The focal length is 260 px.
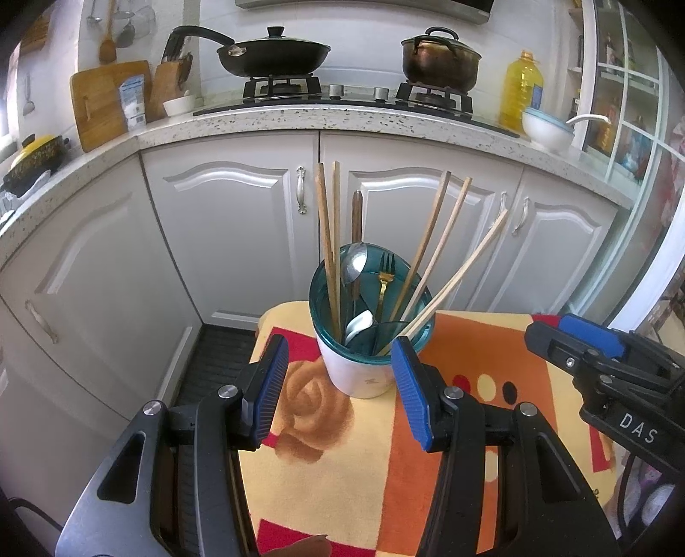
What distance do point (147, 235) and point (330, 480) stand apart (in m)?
0.68

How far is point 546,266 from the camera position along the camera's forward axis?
0.61 metres

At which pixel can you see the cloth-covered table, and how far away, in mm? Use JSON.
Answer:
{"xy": [342, 471], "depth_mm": 228}

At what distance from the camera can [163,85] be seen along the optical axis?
1.853 feet

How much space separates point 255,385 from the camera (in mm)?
83

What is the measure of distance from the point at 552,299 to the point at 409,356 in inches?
36.71

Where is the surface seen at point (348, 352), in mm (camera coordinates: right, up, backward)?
(8, -60, -215)

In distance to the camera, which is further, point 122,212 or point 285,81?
point 285,81

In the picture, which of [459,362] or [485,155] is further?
[485,155]

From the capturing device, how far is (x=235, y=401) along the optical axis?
7.3cm

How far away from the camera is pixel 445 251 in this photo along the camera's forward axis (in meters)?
0.61

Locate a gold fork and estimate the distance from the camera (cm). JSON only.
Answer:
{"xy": [385, 274], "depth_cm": 28.4}

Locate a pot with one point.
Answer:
[441, 59]

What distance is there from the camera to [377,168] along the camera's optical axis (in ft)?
1.59

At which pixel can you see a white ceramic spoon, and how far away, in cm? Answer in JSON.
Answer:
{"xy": [358, 324], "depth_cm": 21.4}

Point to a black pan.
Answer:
[274, 56]

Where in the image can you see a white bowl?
[546, 128]

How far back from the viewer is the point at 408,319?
0.27 metres

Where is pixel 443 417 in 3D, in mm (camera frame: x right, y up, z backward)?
(33, -43, -70)

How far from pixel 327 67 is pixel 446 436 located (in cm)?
108.4

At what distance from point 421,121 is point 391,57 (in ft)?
2.05

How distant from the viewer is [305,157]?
477mm

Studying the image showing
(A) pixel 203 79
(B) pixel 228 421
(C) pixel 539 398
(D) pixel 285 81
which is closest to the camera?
(B) pixel 228 421
